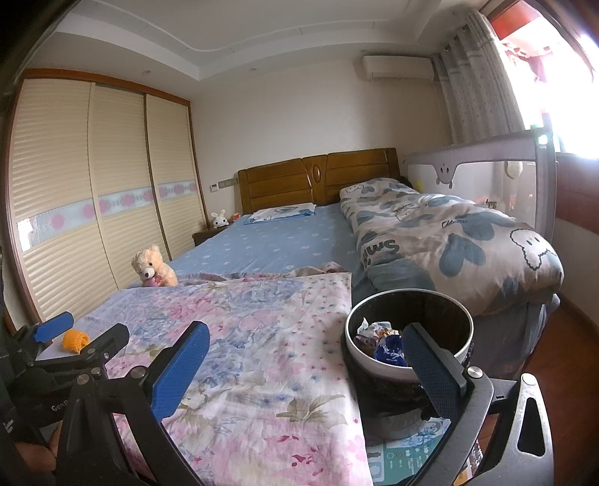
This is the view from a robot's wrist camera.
Seen from the camera, the surface at <209, 123> lies at a depth of 2.38 m.
In this image, the depth of the surface at <392, 162> is roughly 2.20 m.
Between the surface at <145, 343> and the surface at <187, 419>, the distance is 0.25 m.
The actual distance between the surface at <182, 149> and the surface at <209, 123> is close to 0.49 m.
Comparing the surface at <423, 98> with the surface at <182, 149>, the nearer to the camera is the surface at <423, 98>.
Measured point to point, the surface at <316, 270> and the surface at <392, 162> are 2.06 m apart.
In this image, the depth of the surface at <187, 419> is roughly 0.20 m.
The distance from the camera to the surface at <145, 343> is 0.37 m.
